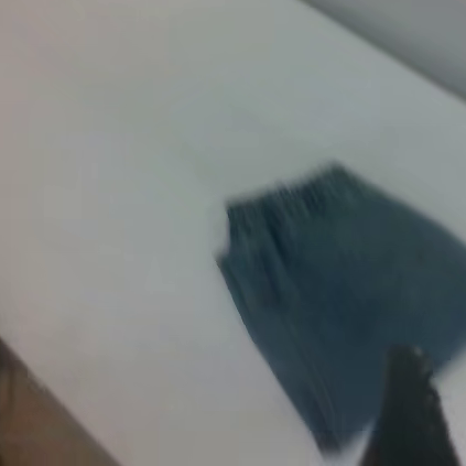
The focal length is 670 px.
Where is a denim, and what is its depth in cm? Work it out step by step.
Position in the image: (339, 273)
Edge pixels: (258, 347), (423, 217)
Apparent size = sqrt((423 - 258)**2 + (347 - 217)**2) = 210 px
Physical size ~ 22.7 cm
Distance from the camera = focal length * physical size / apparent size = 670 * 22.7 / 210 = 72.4 cm
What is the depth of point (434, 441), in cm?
9.1
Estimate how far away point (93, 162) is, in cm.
76.4
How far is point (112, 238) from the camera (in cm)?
71.5
